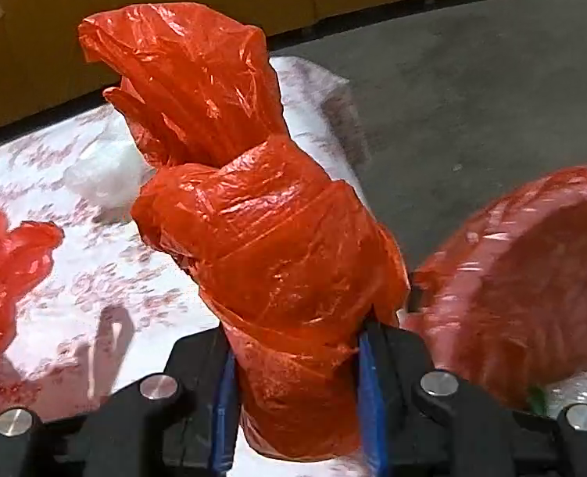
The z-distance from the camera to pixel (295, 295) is 9 centimetres.
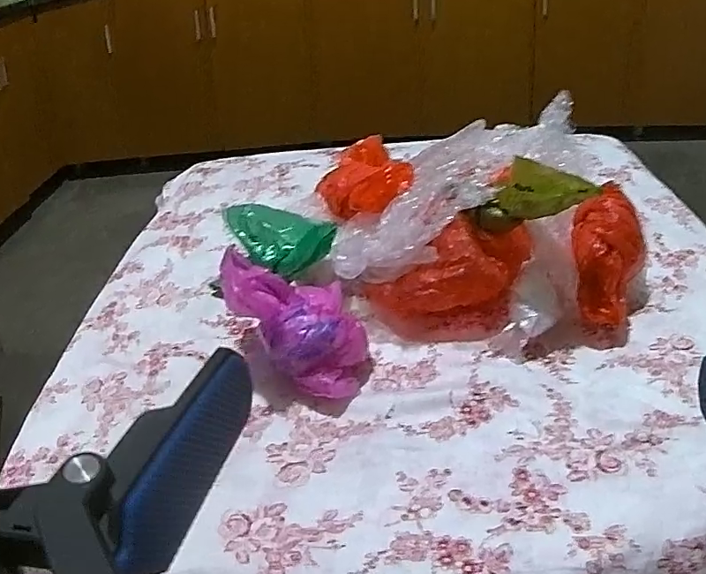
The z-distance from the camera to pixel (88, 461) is 8 centimetres.
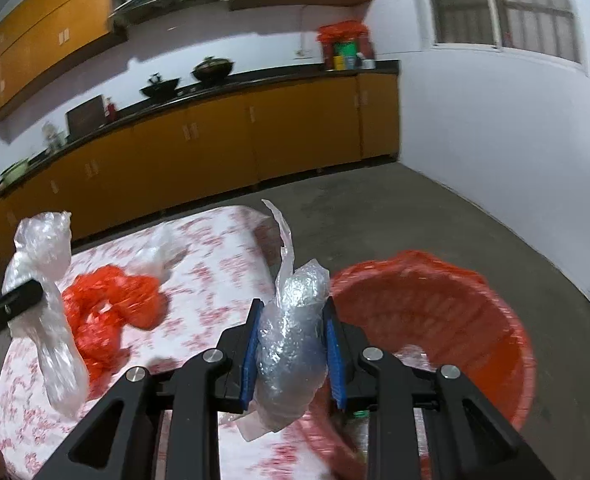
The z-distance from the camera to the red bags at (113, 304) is 28 centimetres.
